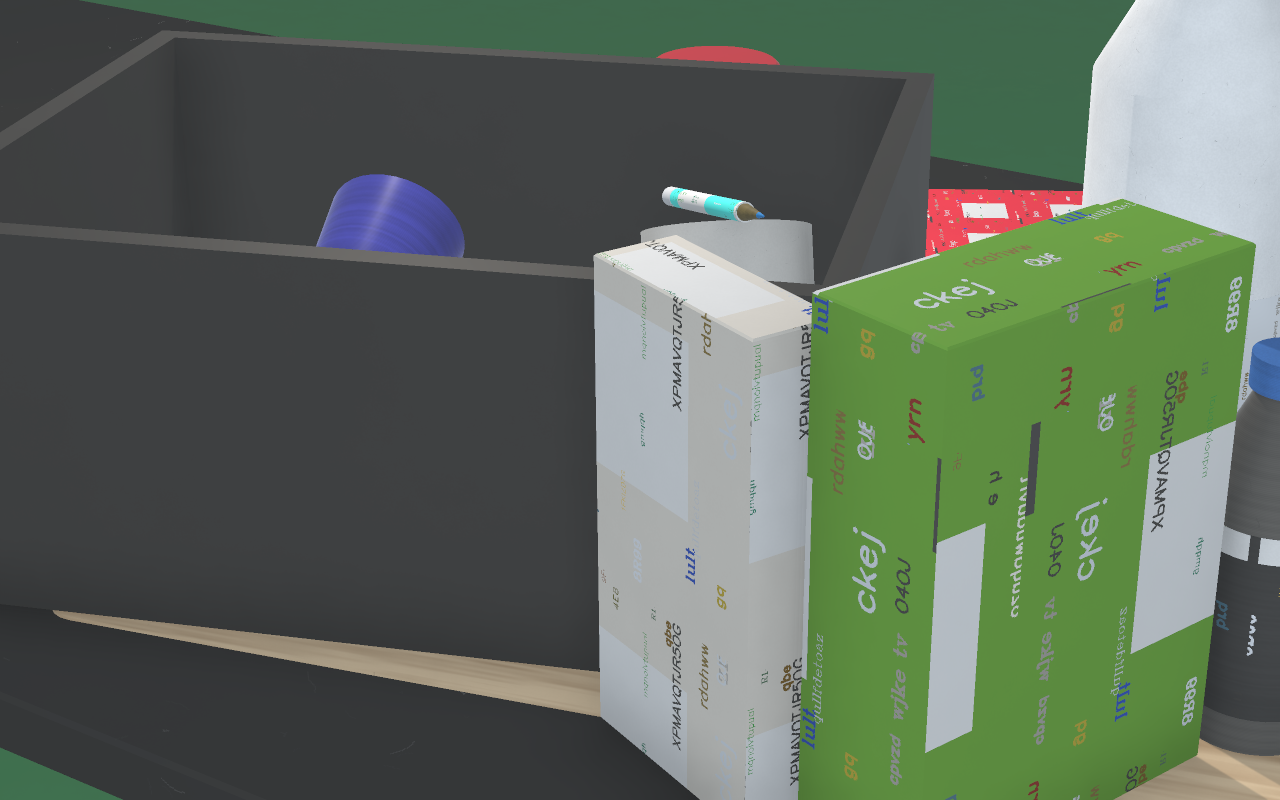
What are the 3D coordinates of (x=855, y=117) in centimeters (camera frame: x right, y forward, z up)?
(10.5, 108.9, 13.7)

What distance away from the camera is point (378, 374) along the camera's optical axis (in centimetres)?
87.4

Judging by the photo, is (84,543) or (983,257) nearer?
(983,257)

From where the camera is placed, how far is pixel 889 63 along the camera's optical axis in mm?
4296

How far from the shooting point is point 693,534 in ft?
2.57

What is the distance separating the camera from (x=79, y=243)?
0.88 metres

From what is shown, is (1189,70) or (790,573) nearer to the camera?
(790,573)

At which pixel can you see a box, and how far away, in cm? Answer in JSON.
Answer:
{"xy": [1019, 510], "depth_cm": 73.0}

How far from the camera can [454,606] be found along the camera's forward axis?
910mm

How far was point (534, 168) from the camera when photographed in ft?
3.73

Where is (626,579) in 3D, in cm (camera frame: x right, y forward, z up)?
(-0.5, 83.1, -6.7)

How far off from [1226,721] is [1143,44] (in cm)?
25.7

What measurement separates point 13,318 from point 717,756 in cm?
33.6

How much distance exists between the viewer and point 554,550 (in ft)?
2.92

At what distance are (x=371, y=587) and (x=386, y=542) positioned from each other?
0.02 meters

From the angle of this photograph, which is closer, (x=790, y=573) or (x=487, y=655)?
(x=790, y=573)

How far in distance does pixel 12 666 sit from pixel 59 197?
0.24 m

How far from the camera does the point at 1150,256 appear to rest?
75.2 cm
